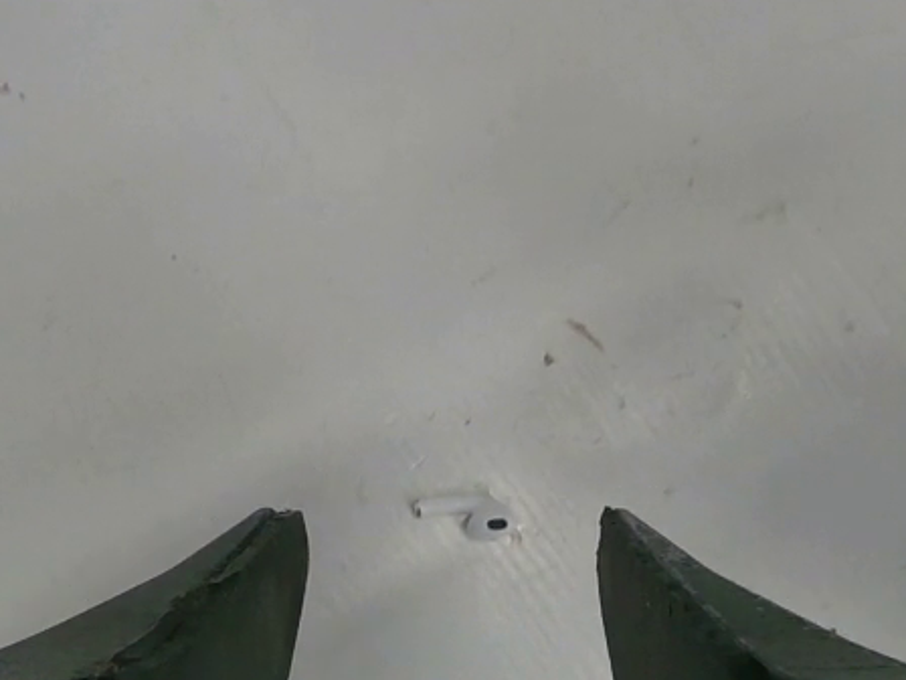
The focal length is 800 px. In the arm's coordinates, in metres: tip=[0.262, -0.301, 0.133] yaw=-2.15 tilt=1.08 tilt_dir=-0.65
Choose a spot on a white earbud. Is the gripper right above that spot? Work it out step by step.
White earbud: pixel (488, 523)
Where the gripper would land: (405, 554)
Offset right in the image ≈ 0.027 m
Offset up in the image ≈ 0.010 m
Image right, in the arm's axes = (cos(yaw), sin(yaw)) = (cos(-2.15), sin(-2.15)) = (-0.547, -0.837)
Image up, in the arm's axes = (-sin(yaw), cos(yaw)) = (0.837, -0.547)
Move = offset right × image right + offset up × image up = 0.027 × (-0.547, -0.837) + 0.010 × (0.837, -0.547) = (-0.006, -0.028) m
New position = tip + move = (0.262, -0.301) + (-0.006, -0.028) = (0.256, -0.329) m
Length of the move = √((-0.006)² + (-0.028)²) = 0.029 m
Lined up (within 0.02 m)? 0.029 ≥ 0.02, so no
